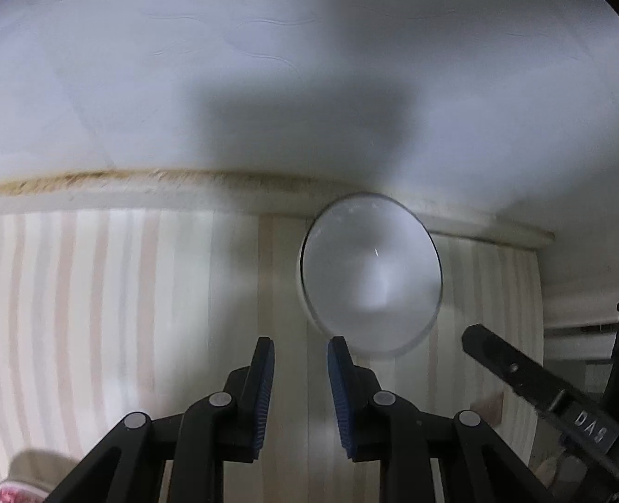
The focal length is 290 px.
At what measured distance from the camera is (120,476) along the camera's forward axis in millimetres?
37

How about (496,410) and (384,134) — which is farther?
(496,410)

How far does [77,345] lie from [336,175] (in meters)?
0.252

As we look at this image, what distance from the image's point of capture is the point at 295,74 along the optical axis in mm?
115

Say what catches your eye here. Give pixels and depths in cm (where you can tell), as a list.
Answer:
- striped worktop (112,304): 18.4 cm
- wall (250,72): 11.1 cm
- bowl (371,276)
- table (112,327): 17.9 cm

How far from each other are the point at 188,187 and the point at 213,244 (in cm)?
5.3

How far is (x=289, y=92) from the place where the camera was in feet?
0.417

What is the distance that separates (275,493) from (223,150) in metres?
0.280

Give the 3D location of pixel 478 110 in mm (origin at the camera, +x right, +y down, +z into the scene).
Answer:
(100, -84, 131)

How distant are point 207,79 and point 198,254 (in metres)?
0.142

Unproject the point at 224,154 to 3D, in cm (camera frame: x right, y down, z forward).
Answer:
(-5.6, -6.5, 17.6)

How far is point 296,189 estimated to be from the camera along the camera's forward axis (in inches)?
8.53

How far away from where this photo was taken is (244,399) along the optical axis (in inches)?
2.94

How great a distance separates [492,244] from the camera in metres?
0.343

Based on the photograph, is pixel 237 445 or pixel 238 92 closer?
pixel 237 445

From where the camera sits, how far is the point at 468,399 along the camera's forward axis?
0.268m

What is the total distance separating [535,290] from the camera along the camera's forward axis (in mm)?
366

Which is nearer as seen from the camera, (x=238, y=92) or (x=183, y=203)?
(x=238, y=92)
